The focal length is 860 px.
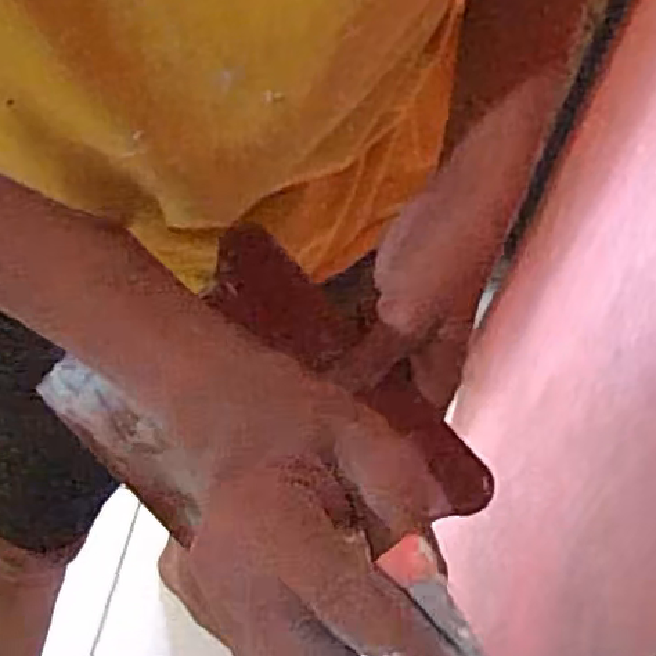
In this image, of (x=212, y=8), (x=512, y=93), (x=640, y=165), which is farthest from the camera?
(x=640, y=165)

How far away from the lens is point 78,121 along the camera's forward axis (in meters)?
0.272

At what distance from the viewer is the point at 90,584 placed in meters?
1.105

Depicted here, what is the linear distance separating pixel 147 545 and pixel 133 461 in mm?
812

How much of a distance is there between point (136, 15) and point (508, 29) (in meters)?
0.201

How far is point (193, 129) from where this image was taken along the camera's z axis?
0.295m

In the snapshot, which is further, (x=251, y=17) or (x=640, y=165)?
(x=640, y=165)

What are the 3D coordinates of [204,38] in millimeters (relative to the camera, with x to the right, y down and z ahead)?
(-38, -83, 270)

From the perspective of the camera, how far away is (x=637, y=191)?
2.206 feet

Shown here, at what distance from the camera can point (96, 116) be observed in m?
0.273

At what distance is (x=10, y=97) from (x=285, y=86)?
87mm

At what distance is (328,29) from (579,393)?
0.432 meters

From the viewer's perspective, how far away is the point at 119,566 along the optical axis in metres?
1.148

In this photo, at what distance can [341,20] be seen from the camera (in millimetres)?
279

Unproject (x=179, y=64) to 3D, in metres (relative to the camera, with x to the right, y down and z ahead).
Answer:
(-0.046, -0.077, 0.273)

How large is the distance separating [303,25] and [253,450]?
0.228 m

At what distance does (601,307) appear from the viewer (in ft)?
2.181

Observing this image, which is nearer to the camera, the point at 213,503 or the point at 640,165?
the point at 213,503

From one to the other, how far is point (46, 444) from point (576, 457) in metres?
0.391

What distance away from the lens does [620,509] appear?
1.655 ft

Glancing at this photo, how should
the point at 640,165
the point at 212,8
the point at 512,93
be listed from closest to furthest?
the point at 212,8
the point at 512,93
the point at 640,165

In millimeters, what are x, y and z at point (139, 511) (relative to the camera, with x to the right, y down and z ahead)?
(-275, 266, 1206)

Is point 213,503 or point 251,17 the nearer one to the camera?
point 251,17
